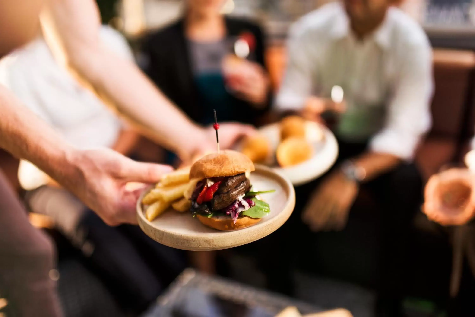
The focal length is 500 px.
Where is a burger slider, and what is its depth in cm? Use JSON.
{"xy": [225, 192], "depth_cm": 58.5}
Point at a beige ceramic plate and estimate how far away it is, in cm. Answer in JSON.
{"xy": [216, 239], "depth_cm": 54.4}
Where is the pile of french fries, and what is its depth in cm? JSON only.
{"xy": [170, 194], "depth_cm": 61.7}
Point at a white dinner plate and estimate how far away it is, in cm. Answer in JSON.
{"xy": [312, 164], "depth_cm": 74.5}
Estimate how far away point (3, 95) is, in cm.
58.5
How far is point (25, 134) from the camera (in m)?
0.595
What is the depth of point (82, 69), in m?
0.776
